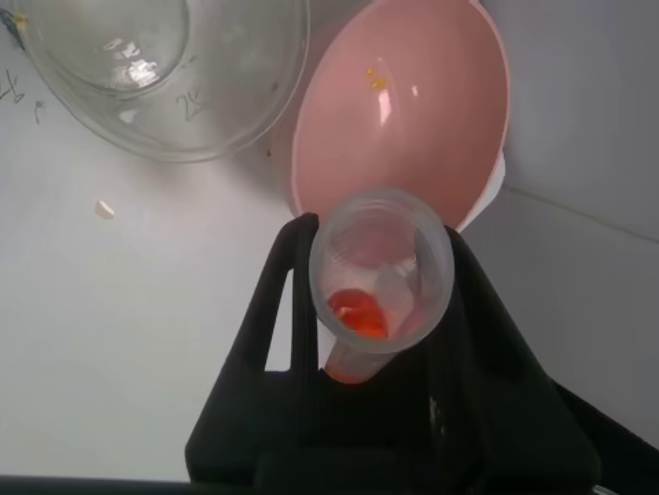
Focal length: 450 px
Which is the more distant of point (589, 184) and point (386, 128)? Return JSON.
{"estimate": "point (589, 184)"}
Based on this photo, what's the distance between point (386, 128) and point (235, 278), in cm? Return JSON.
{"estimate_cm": 13.9}
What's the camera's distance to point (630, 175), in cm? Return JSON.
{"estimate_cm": 31.6}
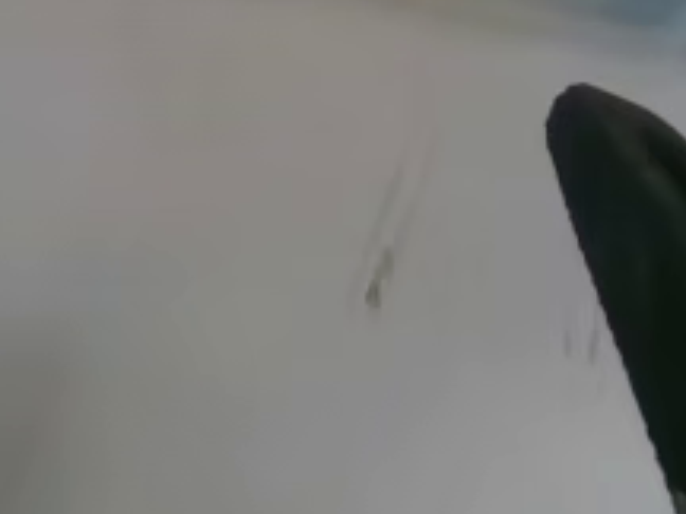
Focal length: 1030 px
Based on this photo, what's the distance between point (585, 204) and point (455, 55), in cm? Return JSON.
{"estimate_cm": 17.8}
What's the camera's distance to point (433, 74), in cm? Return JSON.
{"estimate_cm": 28.8}
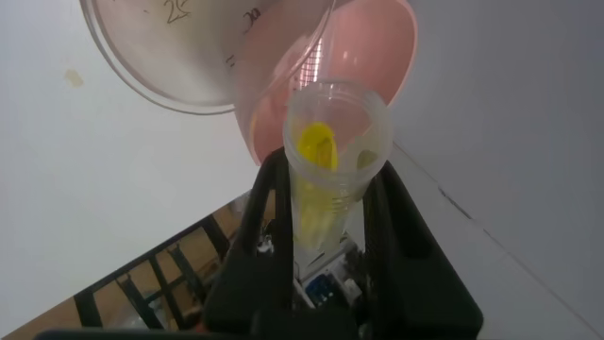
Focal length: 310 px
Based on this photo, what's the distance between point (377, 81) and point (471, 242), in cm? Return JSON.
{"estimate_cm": 26.2}
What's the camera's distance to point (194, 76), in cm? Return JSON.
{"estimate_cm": 22.1}
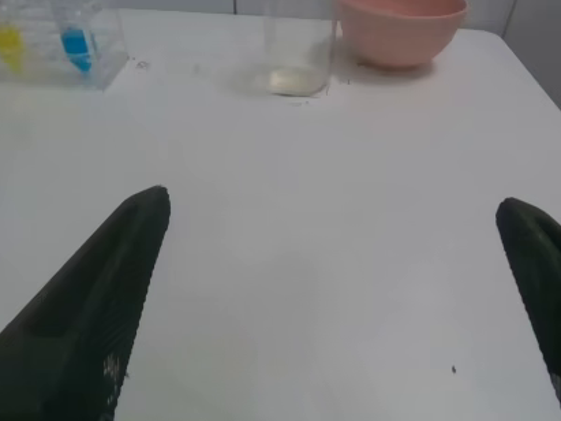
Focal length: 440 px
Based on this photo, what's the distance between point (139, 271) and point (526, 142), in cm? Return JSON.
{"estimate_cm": 41.9}
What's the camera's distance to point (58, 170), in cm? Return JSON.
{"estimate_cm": 36.8}
